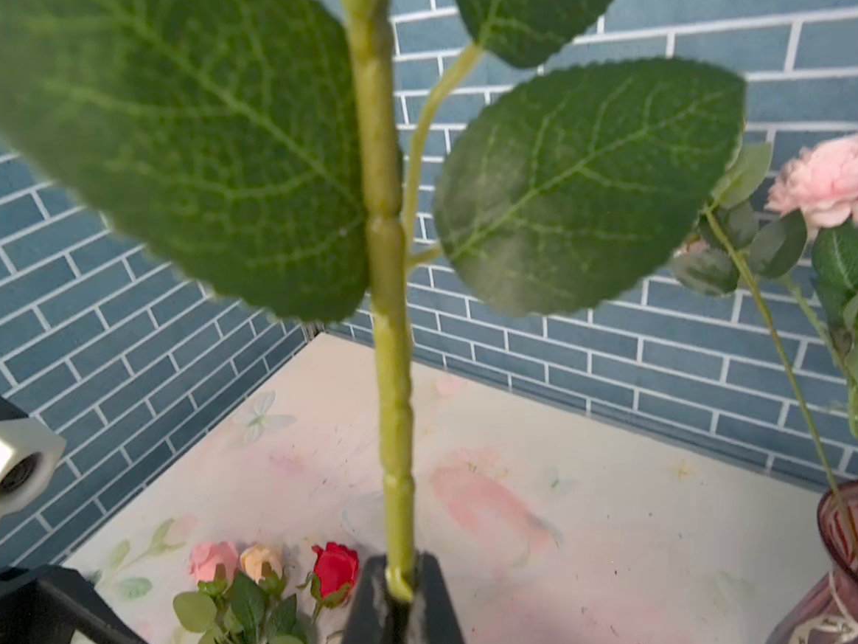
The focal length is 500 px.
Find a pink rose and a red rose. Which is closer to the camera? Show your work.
Pink rose: pixel (848, 178), depth ~ 30.2 cm
Red rose: pixel (336, 566), depth ~ 55.3 cm
Depths: 30.2 < 55.3
Answer: pink rose
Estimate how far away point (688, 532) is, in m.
0.555
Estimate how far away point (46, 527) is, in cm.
70.3
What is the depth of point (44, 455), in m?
0.202
